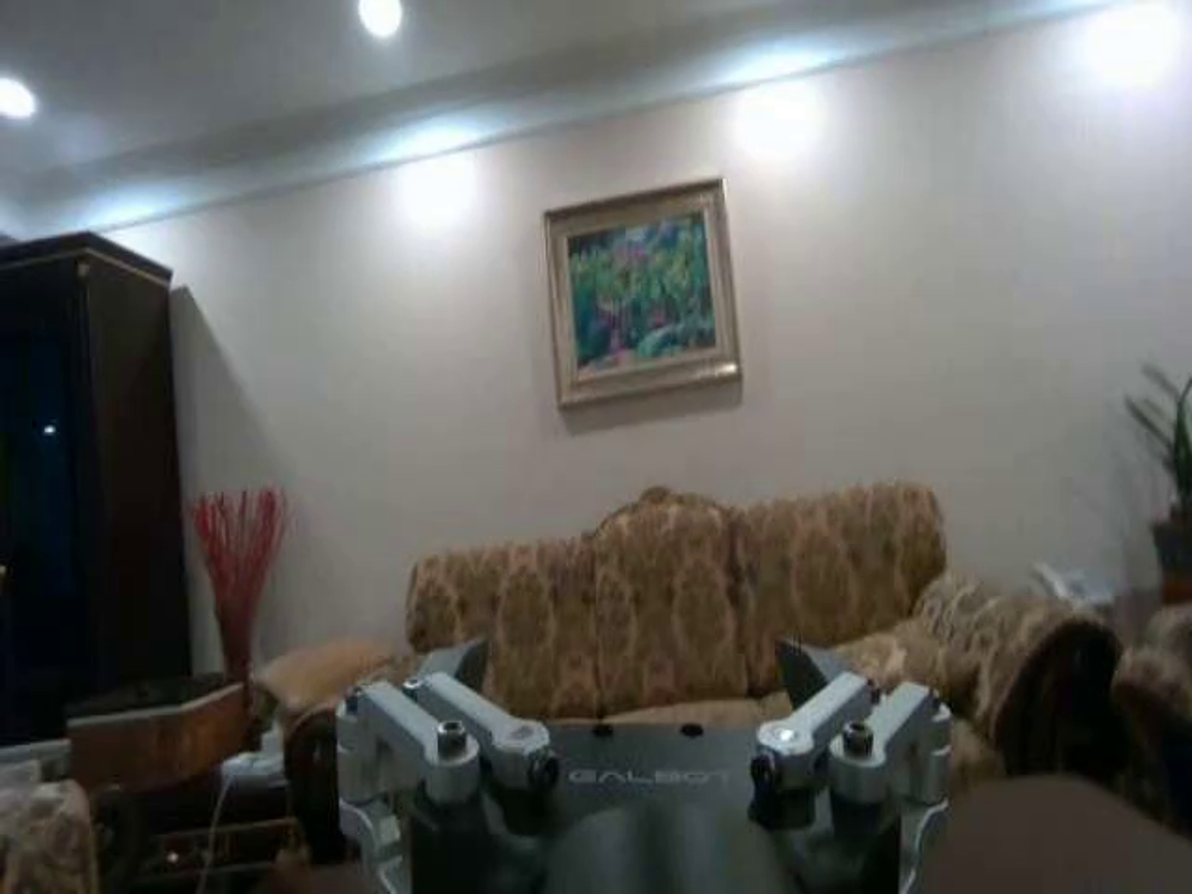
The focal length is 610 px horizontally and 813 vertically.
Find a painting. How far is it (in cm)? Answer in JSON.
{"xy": [643, 293], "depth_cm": 266.1}
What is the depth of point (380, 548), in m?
2.708
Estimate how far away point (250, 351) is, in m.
2.820
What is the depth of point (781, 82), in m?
2.644
